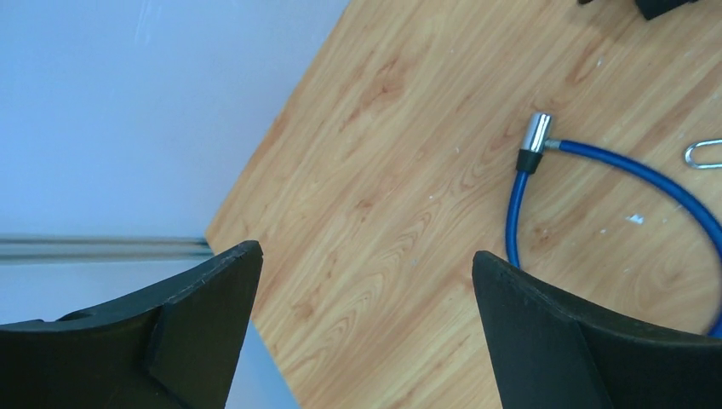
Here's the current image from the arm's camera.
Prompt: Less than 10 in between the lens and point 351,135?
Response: No

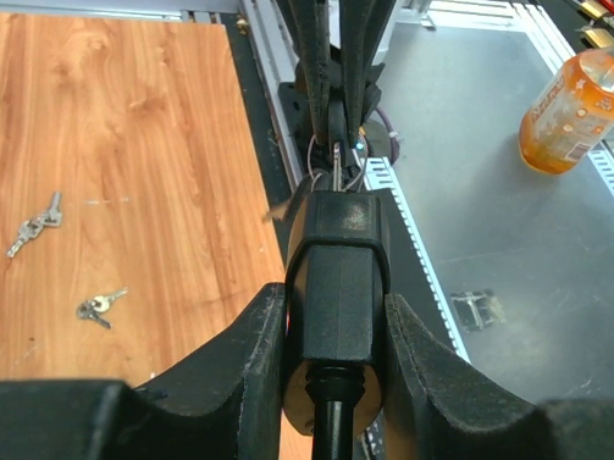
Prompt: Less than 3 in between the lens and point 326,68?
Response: No

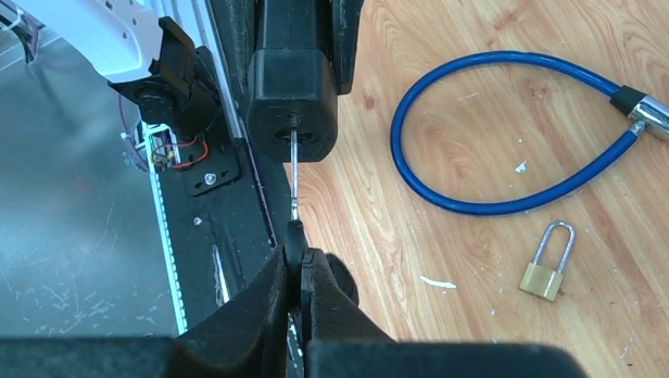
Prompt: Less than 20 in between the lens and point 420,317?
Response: Yes

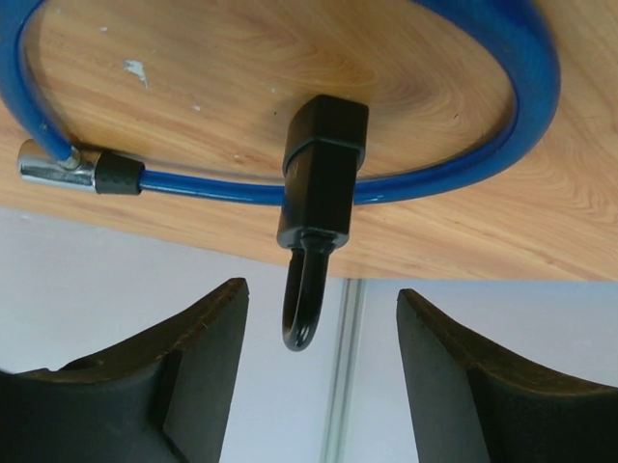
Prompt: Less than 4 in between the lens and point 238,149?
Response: No

